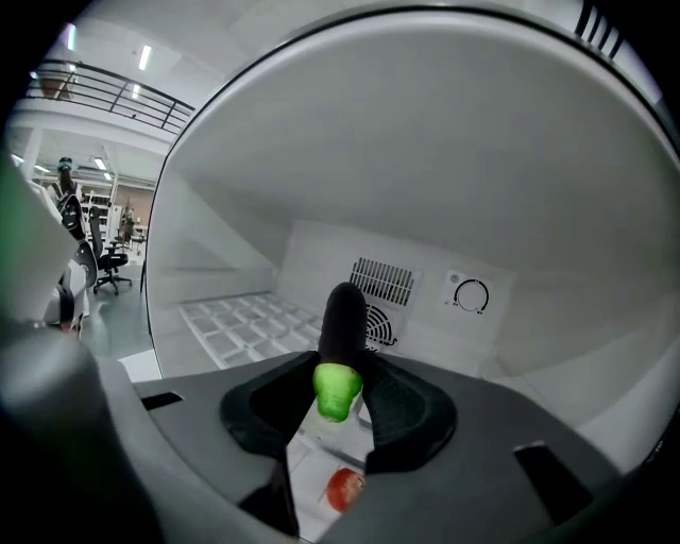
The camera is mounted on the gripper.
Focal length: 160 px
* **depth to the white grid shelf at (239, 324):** 0.16 m.
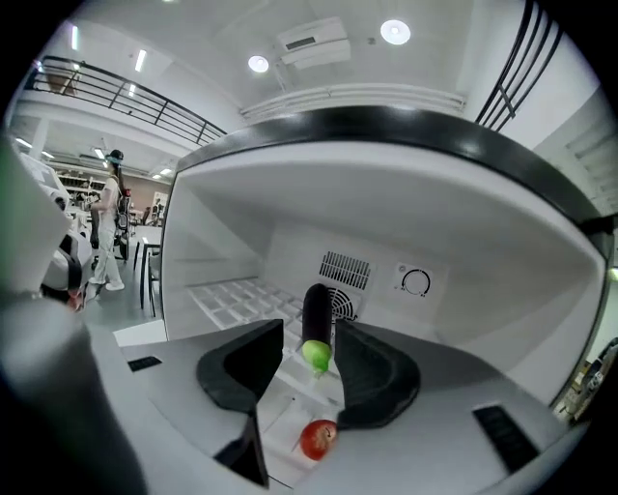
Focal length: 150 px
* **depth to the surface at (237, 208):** 0.22 m.
